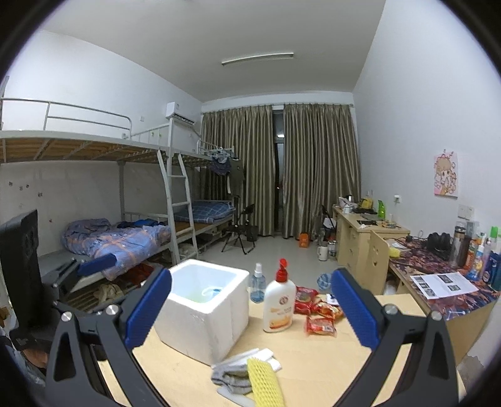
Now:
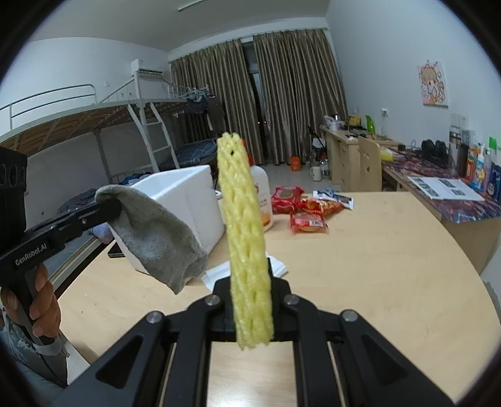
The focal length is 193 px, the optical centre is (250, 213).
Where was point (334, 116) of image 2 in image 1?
[348, 197]
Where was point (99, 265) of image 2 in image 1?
hidden
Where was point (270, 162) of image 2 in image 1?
[279, 234]
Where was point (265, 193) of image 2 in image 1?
[291, 302]
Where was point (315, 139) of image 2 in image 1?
[326, 219]
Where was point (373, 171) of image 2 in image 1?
[380, 266]
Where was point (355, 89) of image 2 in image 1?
[372, 171]
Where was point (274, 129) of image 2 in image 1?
[288, 203]
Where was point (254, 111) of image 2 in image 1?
[273, 181]
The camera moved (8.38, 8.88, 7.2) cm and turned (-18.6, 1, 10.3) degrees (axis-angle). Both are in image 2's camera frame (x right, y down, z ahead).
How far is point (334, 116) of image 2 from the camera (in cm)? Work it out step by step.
In image 1: (348, 197)
Lens distortion: too large to triangulate
Depth ≈ 278.4 cm
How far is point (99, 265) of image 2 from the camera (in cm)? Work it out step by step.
In image 1: hidden, so can't triangulate
Depth ≈ 38.2 cm
